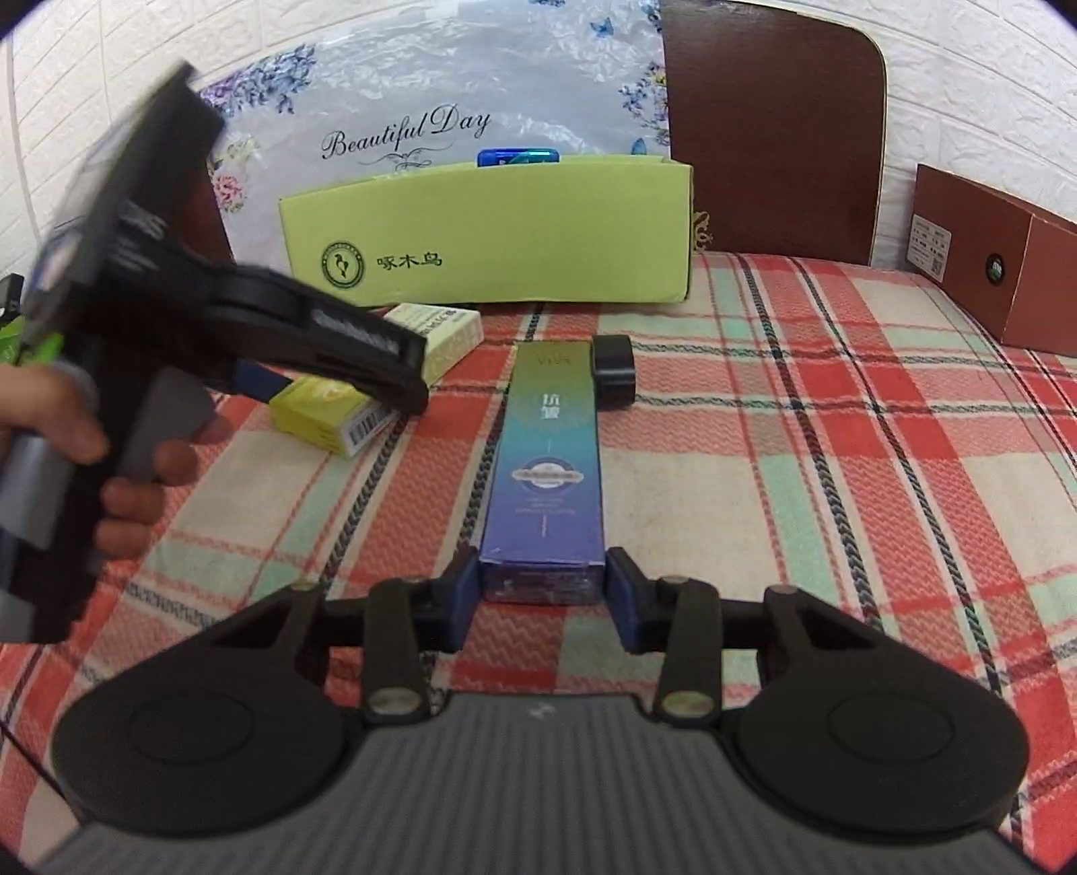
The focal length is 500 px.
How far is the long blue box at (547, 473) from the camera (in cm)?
15.0
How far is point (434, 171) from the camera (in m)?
0.27
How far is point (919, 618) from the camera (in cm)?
13.7
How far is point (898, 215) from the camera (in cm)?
37.4
